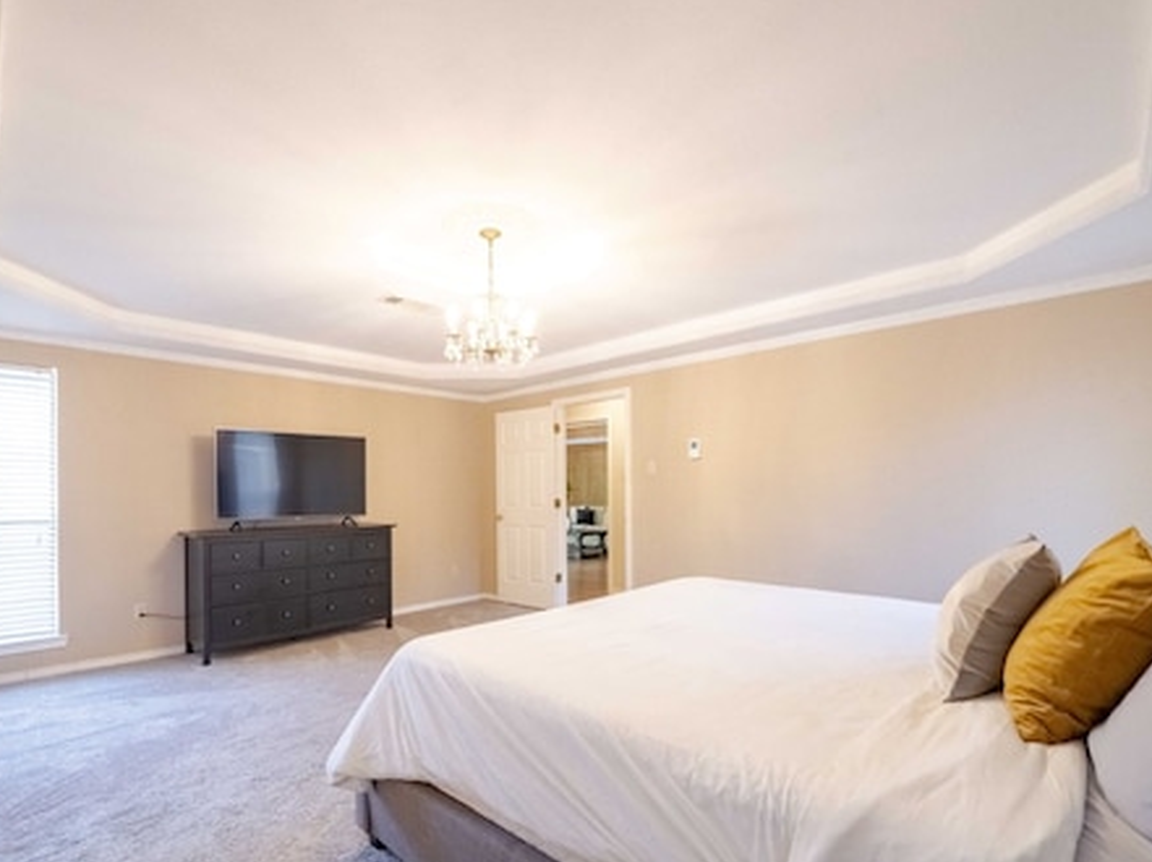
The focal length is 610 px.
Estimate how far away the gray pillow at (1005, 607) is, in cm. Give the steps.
Opposite edges: (1038, 539), (944, 699)
Physical size ≈ 43.1 cm
Size in the image = √((1038 − 944)² + (699 − 539)²) = 186 px
Depth = focal length × physical size ÷ size in the image = 610 × 43.1 ÷ 186 = 141.3 cm
